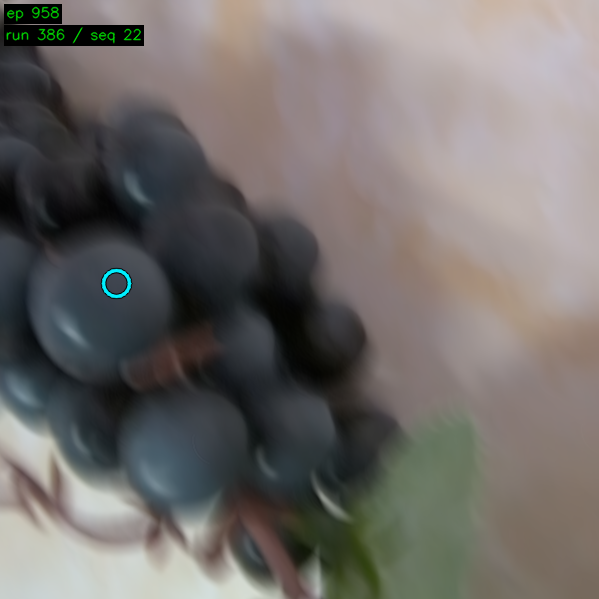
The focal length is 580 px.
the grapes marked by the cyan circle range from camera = 3 inches
